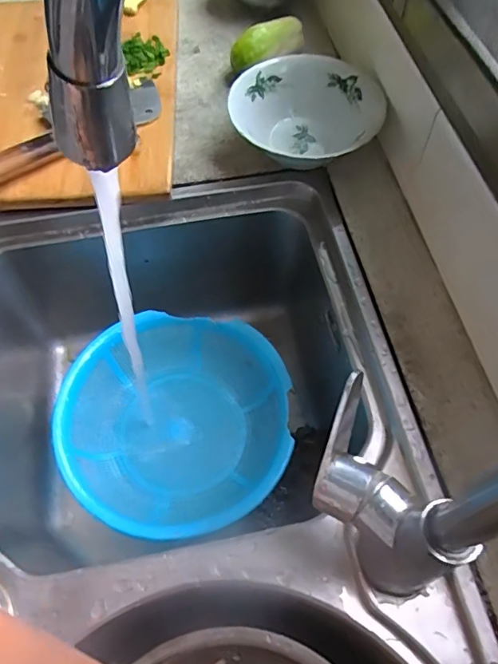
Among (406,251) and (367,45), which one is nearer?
(406,251)

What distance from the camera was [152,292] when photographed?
0.650 m

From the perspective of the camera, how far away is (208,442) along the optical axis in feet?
2.103

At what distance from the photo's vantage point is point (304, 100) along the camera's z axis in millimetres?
595

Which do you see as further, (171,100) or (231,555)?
(171,100)

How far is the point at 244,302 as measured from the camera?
0.701 metres

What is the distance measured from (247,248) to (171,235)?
98 millimetres

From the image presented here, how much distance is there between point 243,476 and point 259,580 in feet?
0.748

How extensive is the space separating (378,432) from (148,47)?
560mm

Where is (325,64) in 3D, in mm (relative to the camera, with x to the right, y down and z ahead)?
(89, -314, 582)

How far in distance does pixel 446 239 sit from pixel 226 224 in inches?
9.62

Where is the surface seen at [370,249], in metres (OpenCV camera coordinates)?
(0.126, -0.086, 0.516)

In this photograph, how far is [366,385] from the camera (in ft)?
1.520

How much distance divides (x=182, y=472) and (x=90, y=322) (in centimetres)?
24.7

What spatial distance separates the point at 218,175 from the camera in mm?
573

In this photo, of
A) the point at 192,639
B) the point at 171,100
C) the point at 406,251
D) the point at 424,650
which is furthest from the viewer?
the point at 171,100

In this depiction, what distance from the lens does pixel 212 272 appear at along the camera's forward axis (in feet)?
2.128

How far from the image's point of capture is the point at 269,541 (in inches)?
15.74

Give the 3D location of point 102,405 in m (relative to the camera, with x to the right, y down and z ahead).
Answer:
(-0.186, 0.094, 0.632)

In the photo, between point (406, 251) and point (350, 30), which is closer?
point (406, 251)

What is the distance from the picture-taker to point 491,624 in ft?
1.155

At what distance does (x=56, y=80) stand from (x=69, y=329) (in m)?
0.562

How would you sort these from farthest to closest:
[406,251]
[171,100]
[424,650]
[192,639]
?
[171,100], [406,251], [192,639], [424,650]
